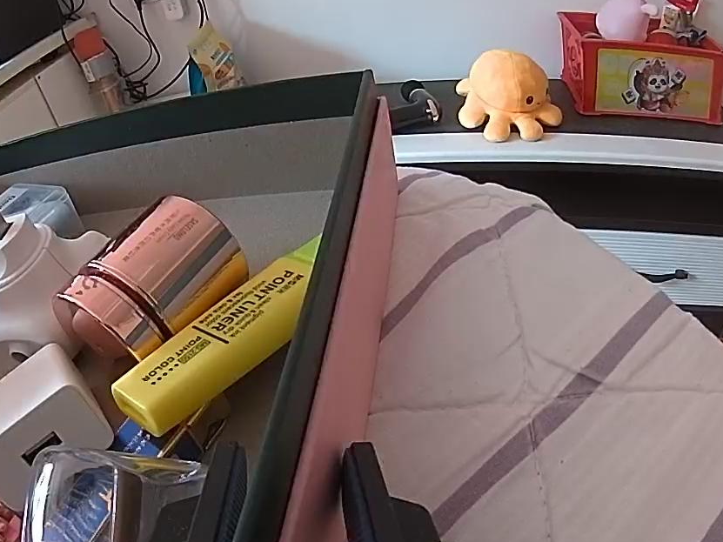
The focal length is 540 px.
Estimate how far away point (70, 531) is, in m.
0.097
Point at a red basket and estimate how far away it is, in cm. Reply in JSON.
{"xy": [650, 78], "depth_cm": 75.2}
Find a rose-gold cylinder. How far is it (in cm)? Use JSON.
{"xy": [177, 259], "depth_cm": 16.1}
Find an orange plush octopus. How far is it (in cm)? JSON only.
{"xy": [505, 86], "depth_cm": 79.8}
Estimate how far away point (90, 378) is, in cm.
17.4
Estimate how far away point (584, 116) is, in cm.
84.6
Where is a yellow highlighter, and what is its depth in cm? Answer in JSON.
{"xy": [196, 364], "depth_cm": 14.0}
